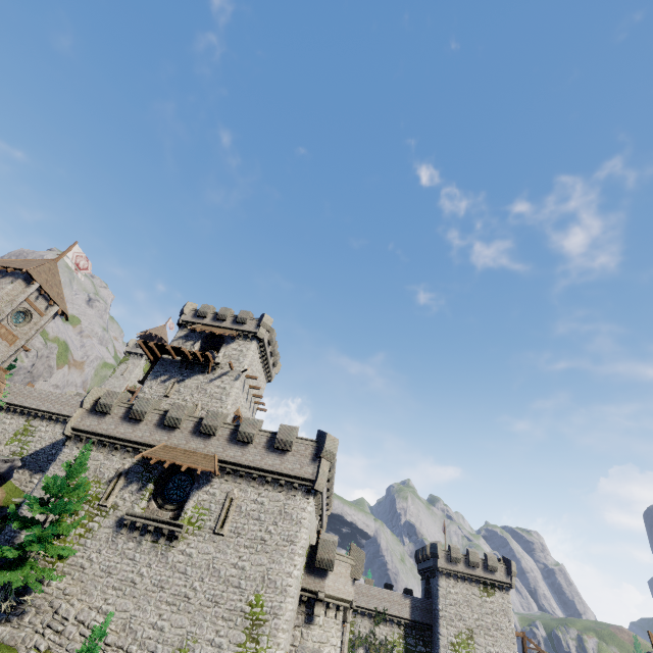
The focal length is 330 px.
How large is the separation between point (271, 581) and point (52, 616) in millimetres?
12200

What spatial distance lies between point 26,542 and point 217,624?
1122 centimetres

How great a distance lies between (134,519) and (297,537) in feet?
35.6

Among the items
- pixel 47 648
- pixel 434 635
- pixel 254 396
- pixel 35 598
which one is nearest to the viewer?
pixel 47 648

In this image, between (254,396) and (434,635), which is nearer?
(254,396)

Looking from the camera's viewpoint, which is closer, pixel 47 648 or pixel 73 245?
pixel 47 648

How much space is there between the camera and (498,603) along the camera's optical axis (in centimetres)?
4397

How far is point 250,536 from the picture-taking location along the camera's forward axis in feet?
70.2

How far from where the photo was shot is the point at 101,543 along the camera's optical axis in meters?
21.1

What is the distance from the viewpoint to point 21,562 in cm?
1734

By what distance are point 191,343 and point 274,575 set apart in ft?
84.9

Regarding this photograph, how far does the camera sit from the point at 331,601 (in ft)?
76.1

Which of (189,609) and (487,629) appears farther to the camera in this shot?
(487,629)

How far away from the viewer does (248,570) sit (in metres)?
20.2

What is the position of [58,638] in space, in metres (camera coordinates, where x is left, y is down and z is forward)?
(14.59, 16.98, 17.78)

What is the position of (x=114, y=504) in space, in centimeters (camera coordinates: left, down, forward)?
(1462, 1230, 2255)

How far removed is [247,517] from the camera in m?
22.1

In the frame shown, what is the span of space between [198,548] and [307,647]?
852 centimetres

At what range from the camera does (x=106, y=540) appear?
835 inches

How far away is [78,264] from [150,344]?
17.2 meters

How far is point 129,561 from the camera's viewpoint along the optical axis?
20.5m

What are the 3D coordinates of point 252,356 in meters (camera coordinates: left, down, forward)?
(8.61, 3.50, 38.00)

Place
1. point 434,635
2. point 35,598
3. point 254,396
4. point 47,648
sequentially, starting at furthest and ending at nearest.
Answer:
point 434,635
point 254,396
point 35,598
point 47,648
